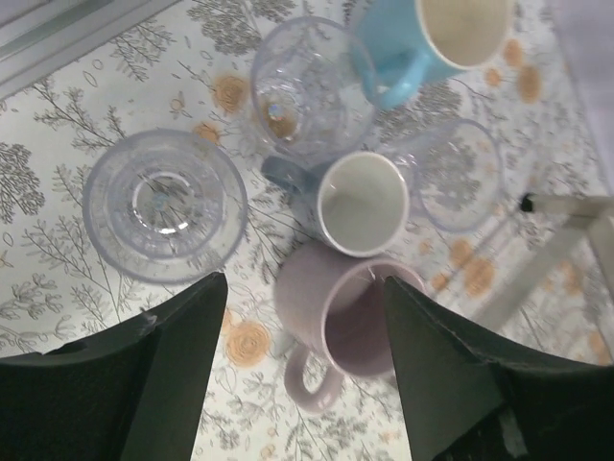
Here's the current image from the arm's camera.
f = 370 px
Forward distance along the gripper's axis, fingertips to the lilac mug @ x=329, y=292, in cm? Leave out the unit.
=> 4.7
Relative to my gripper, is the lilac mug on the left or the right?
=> right
